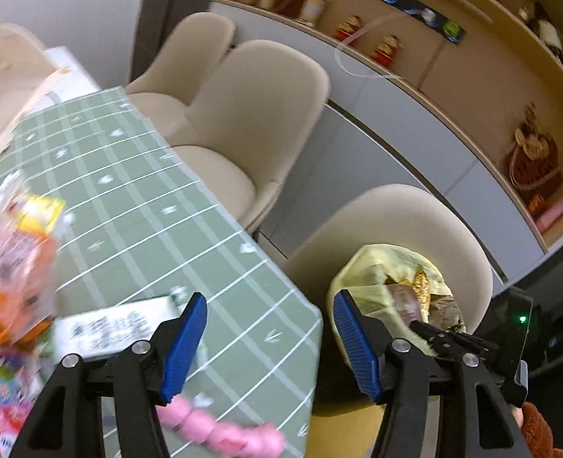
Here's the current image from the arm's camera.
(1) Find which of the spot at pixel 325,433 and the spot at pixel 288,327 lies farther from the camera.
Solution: the spot at pixel 325,433
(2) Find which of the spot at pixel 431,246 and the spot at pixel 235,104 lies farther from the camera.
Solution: the spot at pixel 235,104
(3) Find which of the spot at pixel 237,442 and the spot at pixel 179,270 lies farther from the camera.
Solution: the spot at pixel 179,270
